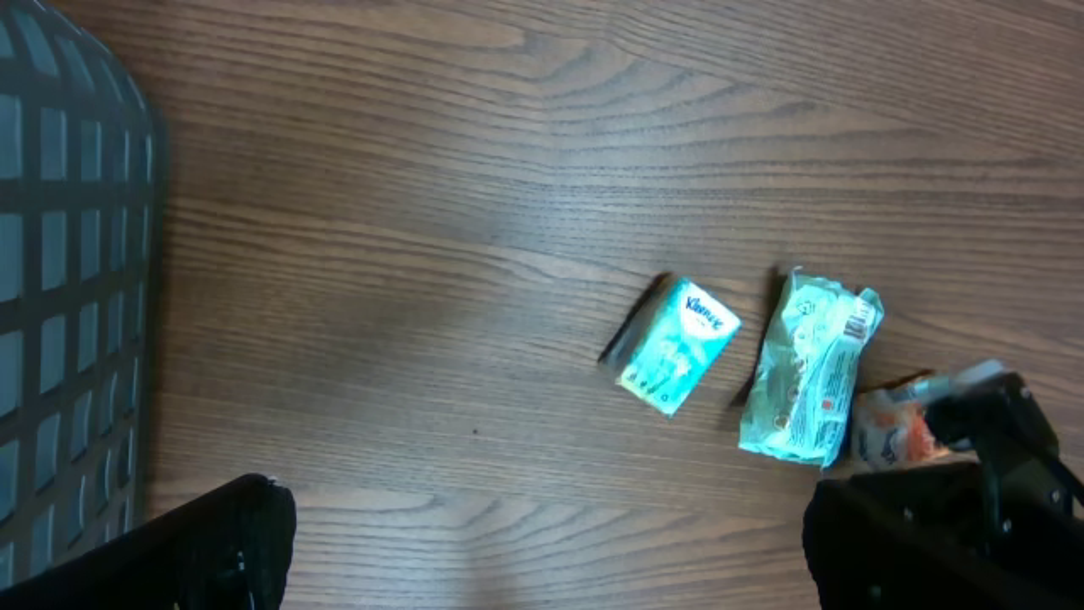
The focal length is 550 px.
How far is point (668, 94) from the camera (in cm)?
32.7
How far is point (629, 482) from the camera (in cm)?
37.0
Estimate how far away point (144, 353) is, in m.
0.288
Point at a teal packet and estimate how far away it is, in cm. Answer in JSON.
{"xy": [680, 329], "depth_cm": 32.4}
